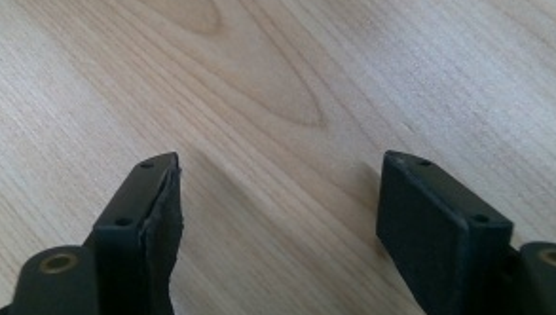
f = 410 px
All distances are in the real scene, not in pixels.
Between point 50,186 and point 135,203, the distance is 57 millimeters.
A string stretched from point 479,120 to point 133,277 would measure 97 millimeters.
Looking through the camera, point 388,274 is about 112 millimeters away.
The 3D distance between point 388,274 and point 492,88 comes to 58 millimeters.
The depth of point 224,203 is 114 millimeters.
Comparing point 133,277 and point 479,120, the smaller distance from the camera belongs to point 133,277.
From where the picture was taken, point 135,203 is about 73 millimeters away.
